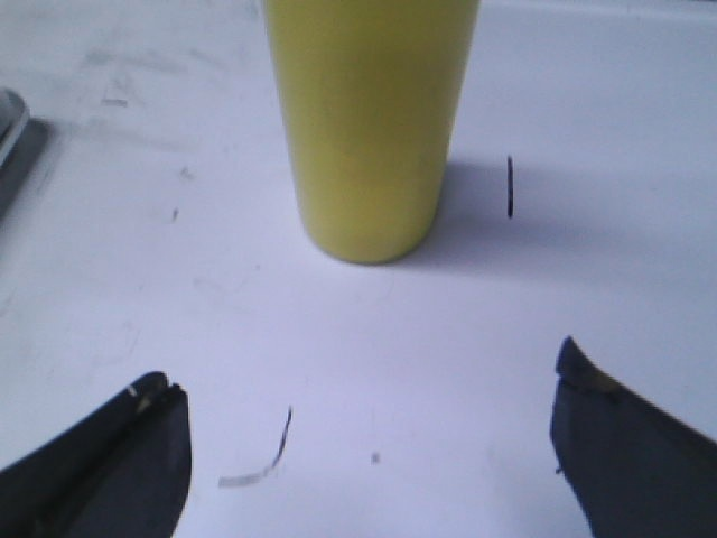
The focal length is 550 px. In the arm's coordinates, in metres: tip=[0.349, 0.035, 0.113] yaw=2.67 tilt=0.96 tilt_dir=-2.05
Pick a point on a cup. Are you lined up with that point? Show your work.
Cup: at (370, 70)
Where the gripper would land if lowered straight down: (371, 500)
Offset right in the image ≈ 0.003 m
Offset up in the image ≈ 0.084 m
Image right, in the arm's axes = (cos(yaw), sin(yaw)) = (cos(2.67), sin(2.67)) = (-0.891, 0.454)
Image up, in the arm's axes = (-sin(yaw), cos(yaw)) = (-0.454, -0.891)
Move = offset right * image right + offset up * image up = 0.003 * (-0.891, 0.454) + 0.084 * (-0.454, -0.891) = (-0.041, -0.073) m
Target = tip + move = (0.349, 0.035) + (-0.041, -0.073) = (0.308, -0.038) m
Distance to move = sqrt((-0.041)^2 + (-0.073)^2) = 0.084 m
Lined up (within 0.02 m)? 0.084 >= 0.02, so no
